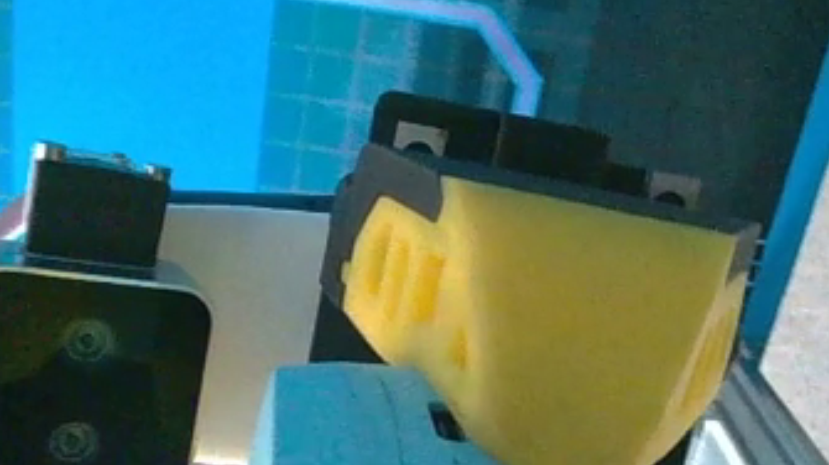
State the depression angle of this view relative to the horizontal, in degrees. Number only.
4
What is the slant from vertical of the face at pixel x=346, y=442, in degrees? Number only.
2
